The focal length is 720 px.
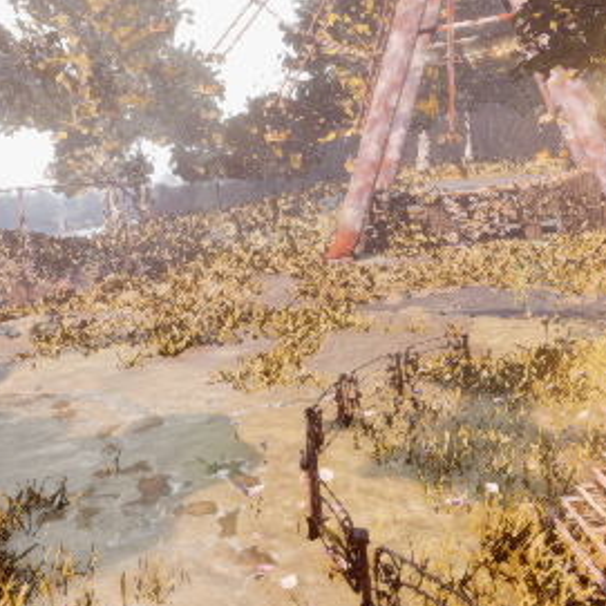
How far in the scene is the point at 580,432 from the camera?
1272cm

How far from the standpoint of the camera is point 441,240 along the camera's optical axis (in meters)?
41.1

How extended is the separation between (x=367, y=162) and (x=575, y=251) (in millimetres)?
12158

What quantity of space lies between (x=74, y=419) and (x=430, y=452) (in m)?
7.36

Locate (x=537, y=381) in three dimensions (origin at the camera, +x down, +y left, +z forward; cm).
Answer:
(150, -450, 1489)

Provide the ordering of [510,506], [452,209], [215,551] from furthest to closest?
[452,209]
[510,506]
[215,551]

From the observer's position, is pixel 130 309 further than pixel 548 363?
Yes

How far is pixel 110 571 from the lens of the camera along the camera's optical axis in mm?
8472

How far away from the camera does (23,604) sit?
780 cm

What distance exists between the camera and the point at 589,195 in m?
40.4

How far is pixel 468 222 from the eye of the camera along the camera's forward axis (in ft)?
133

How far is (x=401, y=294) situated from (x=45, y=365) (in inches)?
630

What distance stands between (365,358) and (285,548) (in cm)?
939

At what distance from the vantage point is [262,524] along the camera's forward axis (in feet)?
31.0

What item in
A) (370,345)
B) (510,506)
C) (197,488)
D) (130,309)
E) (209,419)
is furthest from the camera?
(130,309)

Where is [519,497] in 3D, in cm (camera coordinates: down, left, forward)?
(256, -280, 1014)

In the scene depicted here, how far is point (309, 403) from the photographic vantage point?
1454 cm

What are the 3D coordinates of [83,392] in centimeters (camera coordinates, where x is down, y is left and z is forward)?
(216, 536, 1693)

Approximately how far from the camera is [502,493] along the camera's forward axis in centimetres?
1055

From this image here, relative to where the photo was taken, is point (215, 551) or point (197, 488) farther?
point (197, 488)

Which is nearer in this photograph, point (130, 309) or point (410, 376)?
point (410, 376)

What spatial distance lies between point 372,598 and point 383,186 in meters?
40.5

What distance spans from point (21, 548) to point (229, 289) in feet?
66.4
